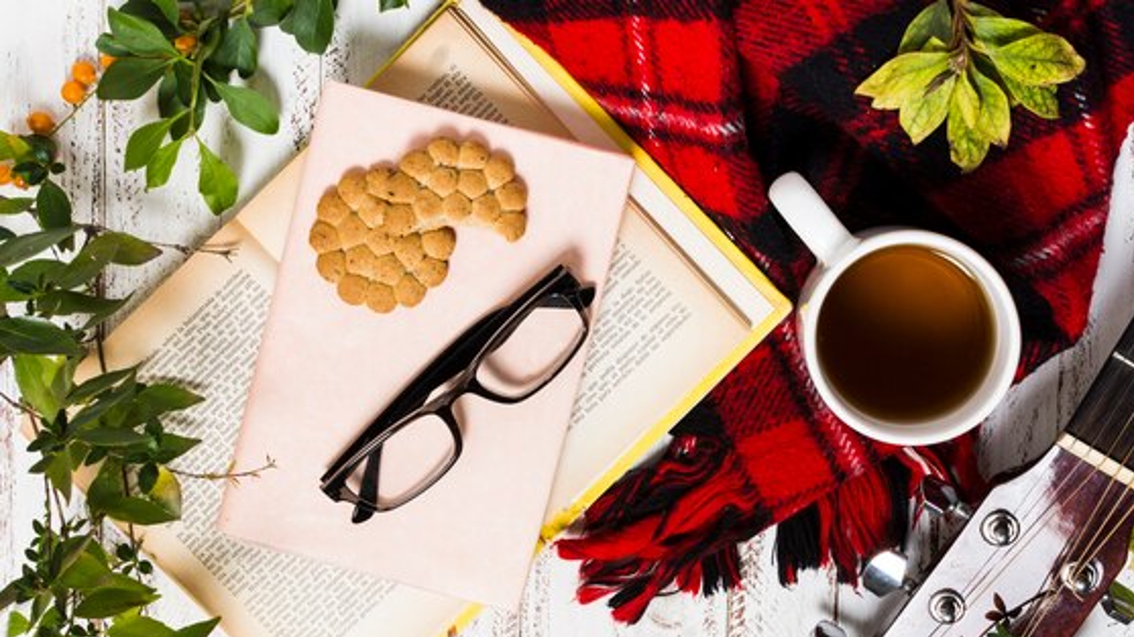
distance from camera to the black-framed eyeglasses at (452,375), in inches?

28.8 inches

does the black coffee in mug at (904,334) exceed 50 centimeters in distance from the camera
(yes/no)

yes

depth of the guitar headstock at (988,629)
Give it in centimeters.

73.0 centimeters

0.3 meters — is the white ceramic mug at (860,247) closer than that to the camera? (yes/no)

no

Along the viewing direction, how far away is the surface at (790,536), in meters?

0.772 meters

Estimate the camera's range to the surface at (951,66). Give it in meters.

0.669 meters

